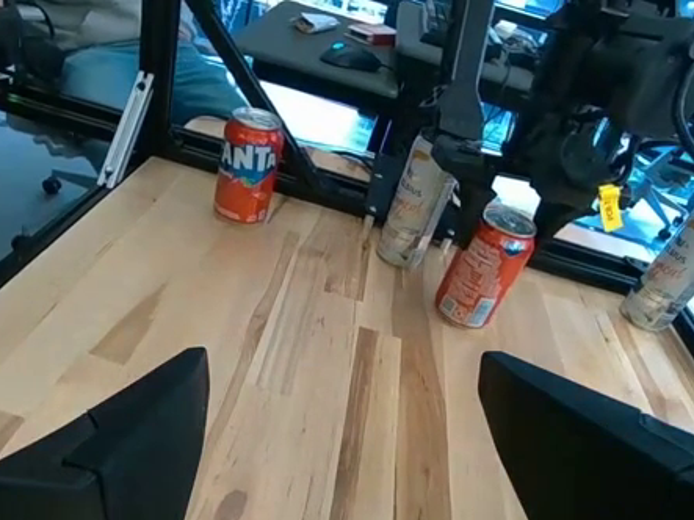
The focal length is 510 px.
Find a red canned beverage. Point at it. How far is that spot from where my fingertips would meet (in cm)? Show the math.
Where the fingertips would meet: at (358, 368), depth ≈ 10.9 cm
Red canned beverage: at (253, 133), depth ≈ 53.8 cm
Ahead = object depth - fingertip depth = 53.8 - 10.9 = 42.9 cm
Right of the fingertips ≈ -7.0 cm
Down from the fingertips ≈ -17.5 cm
Total distance = √(ahead² + right² + down²) = √(42.9² + (-7.0)² + (-17.5)²) = 46.9 cm
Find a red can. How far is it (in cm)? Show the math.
Position in the image: (489, 263)
Edge pixels: (449, 321), (521, 213)
Apparent size = √((521 - 449)² + (321 - 213)²) = 130 px
True size ≈ 13.4 cm
Depth = focal length · true size / apparent size = 510 · 13.4 / 130 = 52.6 cm
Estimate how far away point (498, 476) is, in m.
0.406
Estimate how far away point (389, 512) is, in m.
0.359
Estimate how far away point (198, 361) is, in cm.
10.0
